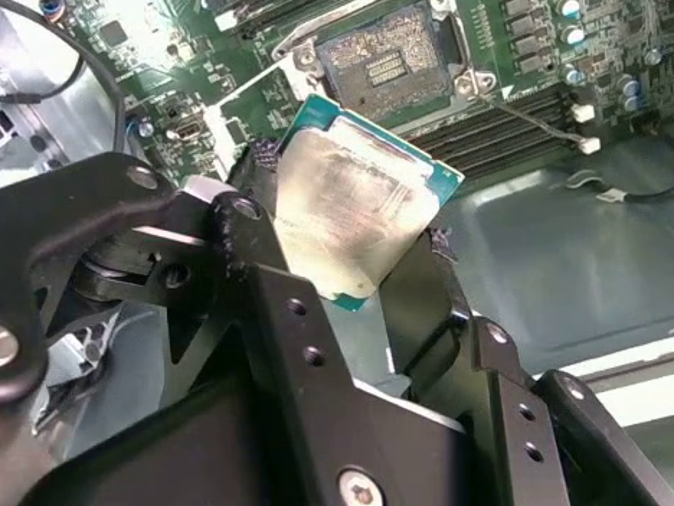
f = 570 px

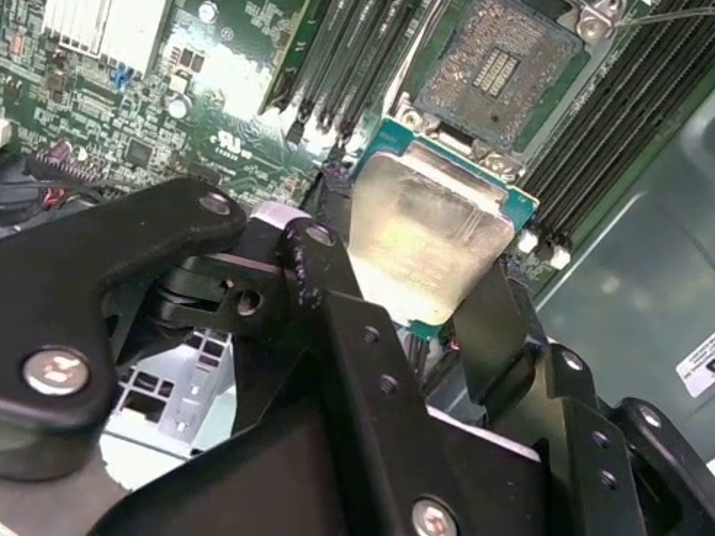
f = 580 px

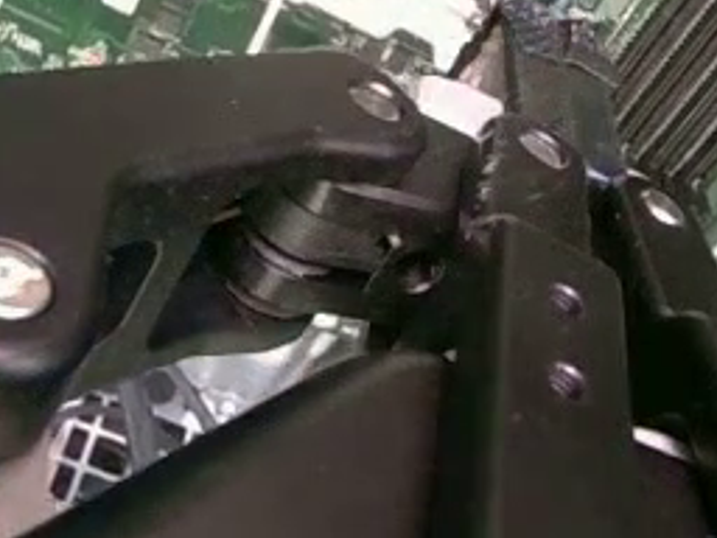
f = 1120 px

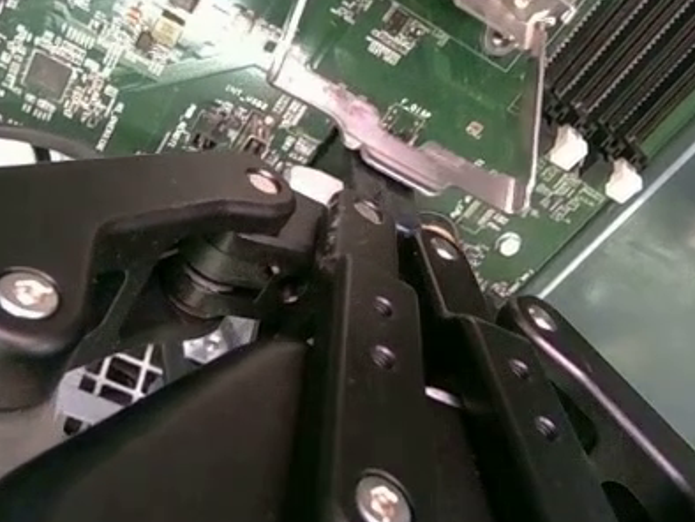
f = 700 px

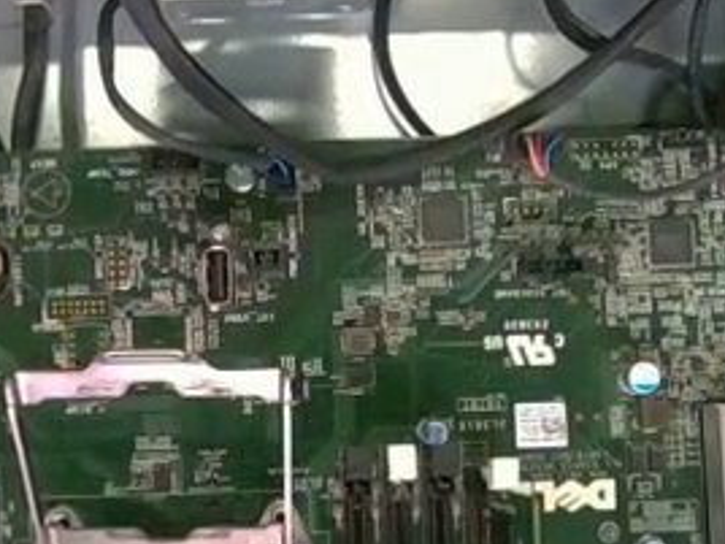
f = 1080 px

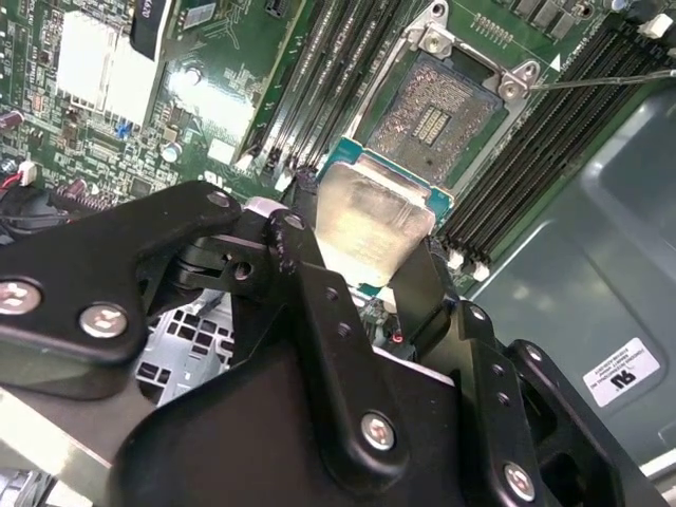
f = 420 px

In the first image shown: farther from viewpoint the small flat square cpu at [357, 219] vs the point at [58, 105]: point at [58, 105]
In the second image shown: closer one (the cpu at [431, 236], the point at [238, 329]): point at [238, 329]
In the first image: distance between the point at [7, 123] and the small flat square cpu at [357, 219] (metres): 0.26
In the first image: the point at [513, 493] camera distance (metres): 0.08
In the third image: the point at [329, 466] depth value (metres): 0.07
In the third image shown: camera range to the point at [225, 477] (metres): 0.07
